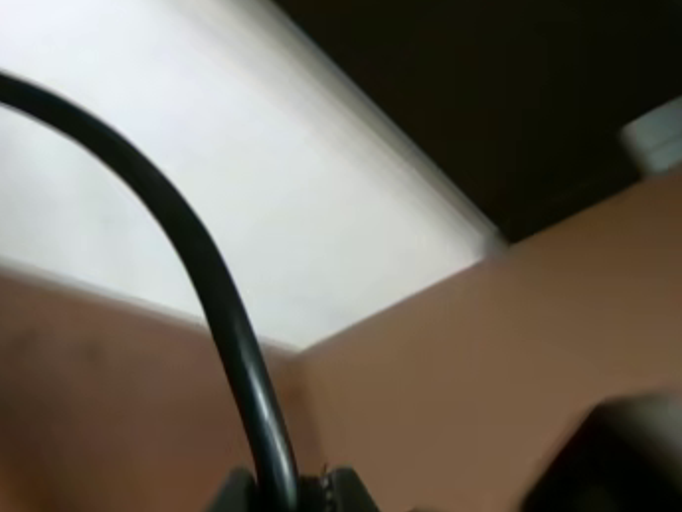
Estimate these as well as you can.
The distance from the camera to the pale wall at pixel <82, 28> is 0.441 metres.
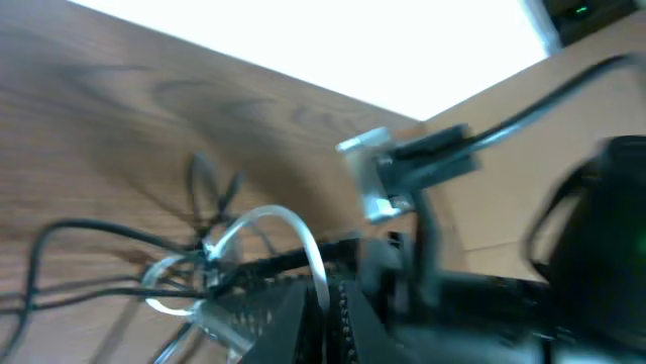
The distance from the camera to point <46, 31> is 0.350 metres.
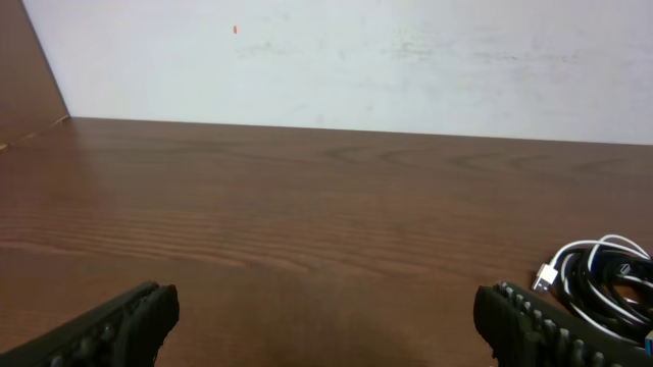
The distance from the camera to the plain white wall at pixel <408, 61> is 0.545 metres.
